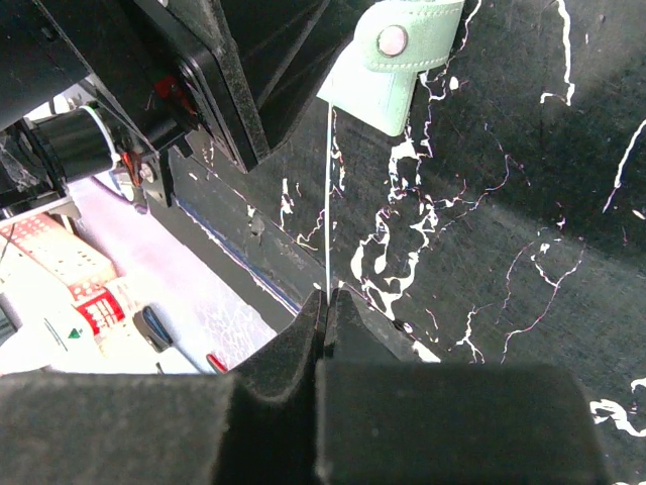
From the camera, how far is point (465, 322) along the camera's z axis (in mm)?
218

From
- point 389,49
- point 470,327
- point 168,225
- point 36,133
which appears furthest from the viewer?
point 168,225

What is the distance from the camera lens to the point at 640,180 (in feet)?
0.43

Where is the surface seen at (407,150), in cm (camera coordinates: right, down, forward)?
(3.8, -4.2, 19.6)

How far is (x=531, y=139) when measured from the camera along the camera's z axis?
15.3 cm

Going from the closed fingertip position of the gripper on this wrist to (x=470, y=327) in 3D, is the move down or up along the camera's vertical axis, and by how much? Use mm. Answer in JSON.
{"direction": "down", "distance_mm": 24}

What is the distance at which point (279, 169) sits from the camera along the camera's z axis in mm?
275

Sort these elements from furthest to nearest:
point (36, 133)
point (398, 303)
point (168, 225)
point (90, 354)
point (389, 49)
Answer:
point (90, 354)
point (168, 225)
point (36, 133)
point (398, 303)
point (389, 49)

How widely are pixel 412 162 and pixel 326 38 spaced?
0.07 m

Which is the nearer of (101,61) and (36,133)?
(101,61)

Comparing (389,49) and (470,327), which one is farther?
(470,327)

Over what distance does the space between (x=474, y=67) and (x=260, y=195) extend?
18.1cm

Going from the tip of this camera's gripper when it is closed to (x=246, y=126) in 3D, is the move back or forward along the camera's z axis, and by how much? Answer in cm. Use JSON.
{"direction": "back", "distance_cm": 2.4}

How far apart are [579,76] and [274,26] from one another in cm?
9.5

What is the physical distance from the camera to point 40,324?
0.65m

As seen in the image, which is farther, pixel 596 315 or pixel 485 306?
pixel 485 306

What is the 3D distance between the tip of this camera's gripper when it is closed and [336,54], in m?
0.09

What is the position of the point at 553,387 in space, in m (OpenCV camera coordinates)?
(0.017, 0.011, 0.031)

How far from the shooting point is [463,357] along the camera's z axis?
23.1cm

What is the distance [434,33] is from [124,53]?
0.317 feet

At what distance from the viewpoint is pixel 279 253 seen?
1.062ft

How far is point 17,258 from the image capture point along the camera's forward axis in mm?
806

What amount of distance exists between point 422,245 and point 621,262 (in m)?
0.09

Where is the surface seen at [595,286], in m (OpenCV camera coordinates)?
(0.104, 0.017, 0.159)

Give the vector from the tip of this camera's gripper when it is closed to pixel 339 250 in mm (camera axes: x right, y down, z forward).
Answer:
(8, -15, 118)

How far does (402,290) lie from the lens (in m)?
0.24

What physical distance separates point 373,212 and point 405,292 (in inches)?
1.92
